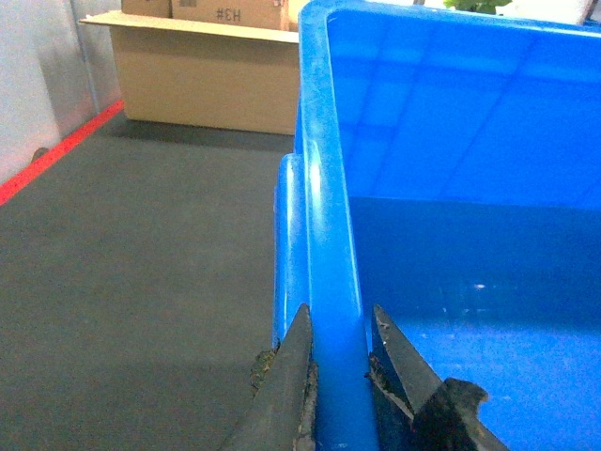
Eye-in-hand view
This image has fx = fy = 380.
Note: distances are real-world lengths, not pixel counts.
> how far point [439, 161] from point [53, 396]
41.4 centimeters
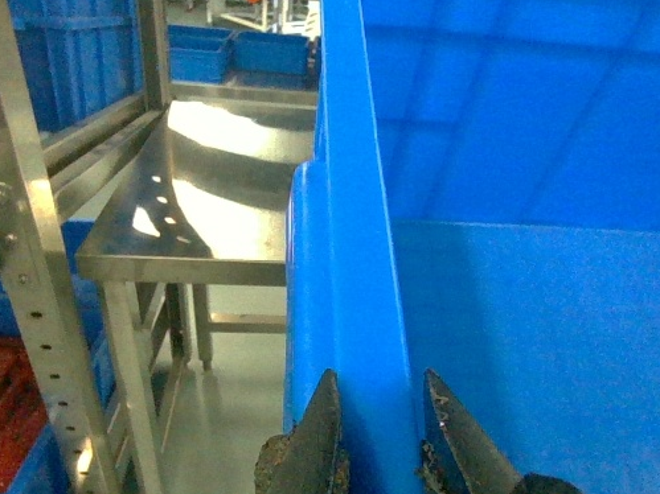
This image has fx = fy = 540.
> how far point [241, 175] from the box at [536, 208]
62.1 centimeters
